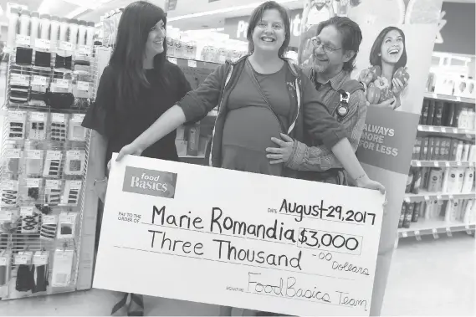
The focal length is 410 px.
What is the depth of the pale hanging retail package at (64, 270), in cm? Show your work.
Edges: (64, 249), (60, 287)
Real size ≈ 24.6 cm
Size in the image = √((64 − 60)² + (287 − 249)²) = 38 px
Depth = focal length × real size / size in the image = 410 × 24.6 / 38 = 265.4 cm
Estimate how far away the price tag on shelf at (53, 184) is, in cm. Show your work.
Edges: (45, 183), (61, 184)
Real size ≈ 10.8 cm
Size in the image = √((61 − 45)² + (184 − 183)²) = 16 px
Depth = focal length × real size / size in the image = 410 × 10.8 / 16 = 276.8 cm
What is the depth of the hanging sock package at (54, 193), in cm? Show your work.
Edges: (53, 179), (53, 204)
Real size ≈ 16.3 cm
Size in the image = 204 − 179 = 25 px
Depth = focal length × real size / size in the image = 410 × 16.3 / 25 = 267.3 cm
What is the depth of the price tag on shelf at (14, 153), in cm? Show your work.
Edges: (5, 153), (21, 153)
Real size ≈ 9.6 cm
Size in the image = 21 − 5 = 16 px
Depth = focal length × real size / size in the image = 410 × 9.6 / 16 = 246.0 cm
